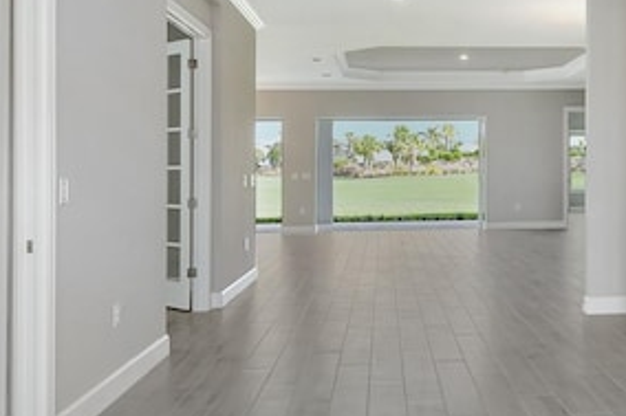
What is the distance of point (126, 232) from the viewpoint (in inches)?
167

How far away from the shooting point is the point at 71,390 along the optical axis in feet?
11.7

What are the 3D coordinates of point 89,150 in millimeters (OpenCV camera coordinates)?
(-1006, -269, 3738)

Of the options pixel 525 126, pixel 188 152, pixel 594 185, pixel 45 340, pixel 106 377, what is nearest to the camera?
pixel 45 340

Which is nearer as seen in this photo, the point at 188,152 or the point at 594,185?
the point at 594,185

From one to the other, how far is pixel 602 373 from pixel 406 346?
4.45 feet

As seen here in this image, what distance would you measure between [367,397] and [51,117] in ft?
6.44

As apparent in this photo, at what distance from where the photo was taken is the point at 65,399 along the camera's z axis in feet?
11.5

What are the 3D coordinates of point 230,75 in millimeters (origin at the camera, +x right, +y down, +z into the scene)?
(-718, -1215, 7128)

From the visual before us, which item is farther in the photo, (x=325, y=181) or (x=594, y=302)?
(x=325, y=181)

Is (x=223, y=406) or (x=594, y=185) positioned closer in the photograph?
(x=223, y=406)

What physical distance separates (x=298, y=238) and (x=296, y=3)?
6300mm

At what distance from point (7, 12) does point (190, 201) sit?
334 centimetres

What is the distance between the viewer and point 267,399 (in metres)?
3.94

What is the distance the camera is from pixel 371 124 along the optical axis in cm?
1544

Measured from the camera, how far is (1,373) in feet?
11.2

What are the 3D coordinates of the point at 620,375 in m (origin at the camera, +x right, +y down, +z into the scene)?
(1.72, 0.94, 4.00)

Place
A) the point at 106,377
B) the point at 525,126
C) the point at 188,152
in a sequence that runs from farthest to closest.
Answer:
the point at 525,126, the point at 188,152, the point at 106,377

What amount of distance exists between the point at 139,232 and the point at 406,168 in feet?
38.4

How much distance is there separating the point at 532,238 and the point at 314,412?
9.10 m

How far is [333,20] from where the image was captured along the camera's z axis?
27.6 feet

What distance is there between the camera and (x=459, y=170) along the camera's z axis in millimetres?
15549

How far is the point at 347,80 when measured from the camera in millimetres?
14011
